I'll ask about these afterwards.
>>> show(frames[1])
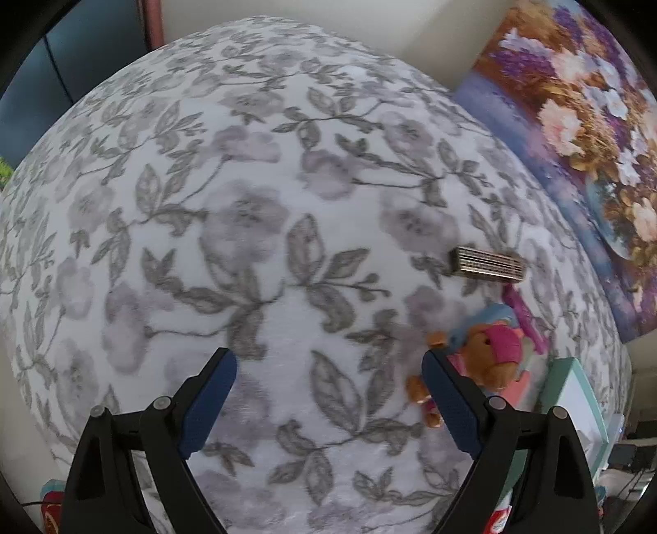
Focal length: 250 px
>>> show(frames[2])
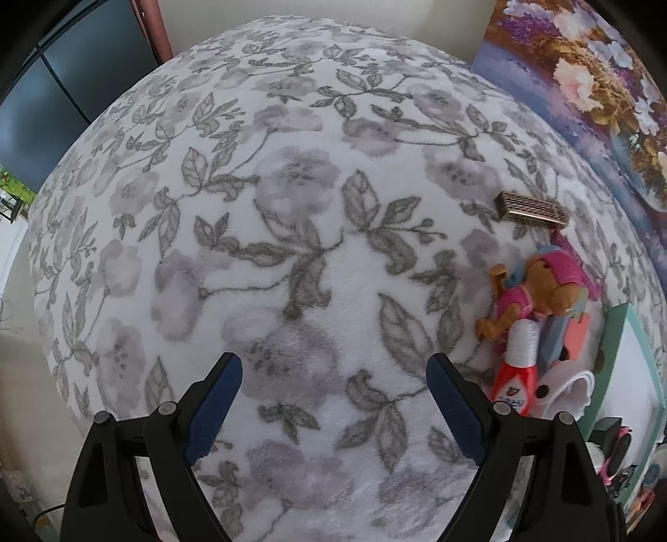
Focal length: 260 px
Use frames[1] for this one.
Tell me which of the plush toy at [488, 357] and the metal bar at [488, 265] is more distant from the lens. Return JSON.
{"estimate": "metal bar"}
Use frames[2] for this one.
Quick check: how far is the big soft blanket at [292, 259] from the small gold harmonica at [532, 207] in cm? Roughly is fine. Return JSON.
{"estimate_cm": 20}
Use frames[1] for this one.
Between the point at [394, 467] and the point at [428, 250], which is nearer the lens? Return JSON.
{"estimate": "point at [394, 467]"}
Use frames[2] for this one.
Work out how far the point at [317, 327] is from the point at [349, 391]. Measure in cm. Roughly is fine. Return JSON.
{"estimate_cm": 4}
